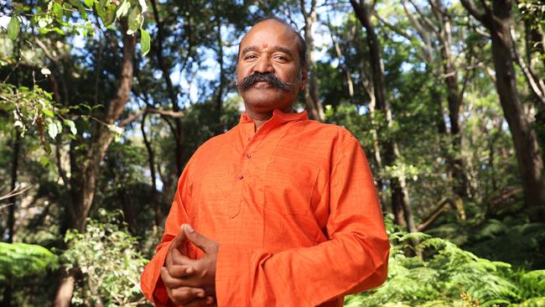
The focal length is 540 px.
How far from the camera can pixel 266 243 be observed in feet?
5.28

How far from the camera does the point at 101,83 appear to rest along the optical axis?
628 inches

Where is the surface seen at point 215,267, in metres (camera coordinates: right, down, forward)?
(-0.15, 0.31, 1.46)

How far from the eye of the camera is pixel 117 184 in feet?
51.6

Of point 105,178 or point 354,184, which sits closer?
point 354,184

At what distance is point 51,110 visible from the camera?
13.5ft

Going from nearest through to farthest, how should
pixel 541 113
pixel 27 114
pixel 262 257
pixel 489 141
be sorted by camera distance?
pixel 262 257 < pixel 27 114 < pixel 541 113 < pixel 489 141

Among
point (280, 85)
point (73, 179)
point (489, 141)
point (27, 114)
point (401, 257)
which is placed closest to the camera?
point (280, 85)

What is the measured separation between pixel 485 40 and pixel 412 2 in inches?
128

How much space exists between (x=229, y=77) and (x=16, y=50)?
10.3 metres

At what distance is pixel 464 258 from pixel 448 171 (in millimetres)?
11574

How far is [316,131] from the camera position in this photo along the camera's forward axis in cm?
184

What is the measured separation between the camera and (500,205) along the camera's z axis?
558 inches

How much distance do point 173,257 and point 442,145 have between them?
14.0m

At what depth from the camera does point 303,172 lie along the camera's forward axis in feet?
5.54

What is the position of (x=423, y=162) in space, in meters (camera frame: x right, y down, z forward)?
(3.29, 0.19, 11.62)

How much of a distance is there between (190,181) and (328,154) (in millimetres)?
534

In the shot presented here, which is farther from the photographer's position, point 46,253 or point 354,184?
point 46,253

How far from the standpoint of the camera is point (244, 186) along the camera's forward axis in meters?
1.70

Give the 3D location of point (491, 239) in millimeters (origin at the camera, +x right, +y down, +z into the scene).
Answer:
(4052, 1588, 9891)

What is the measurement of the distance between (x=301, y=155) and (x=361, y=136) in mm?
9316

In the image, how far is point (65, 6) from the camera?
3.56 meters

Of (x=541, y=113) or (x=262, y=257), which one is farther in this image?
(x=541, y=113)
